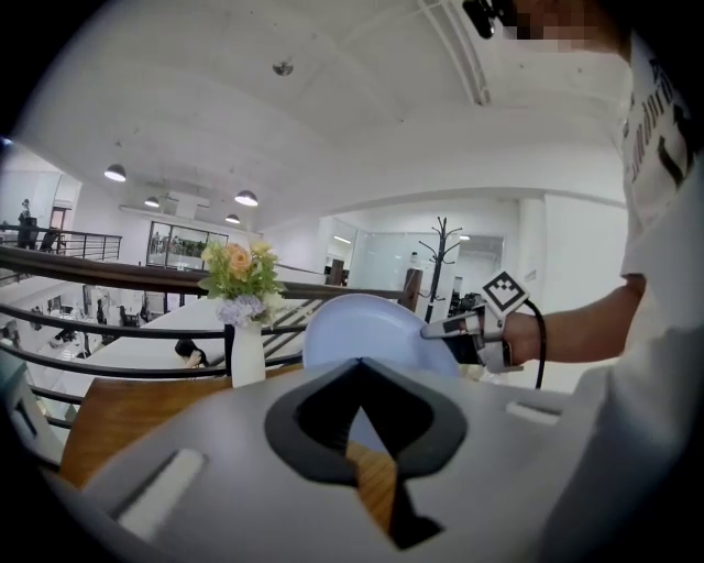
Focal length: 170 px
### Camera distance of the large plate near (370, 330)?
About 0.28 m.

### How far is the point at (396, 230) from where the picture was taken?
About 3.94 m.

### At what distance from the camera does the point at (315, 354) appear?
About 0.19 m.

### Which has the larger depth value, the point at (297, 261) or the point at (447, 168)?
The point at (297, 261).

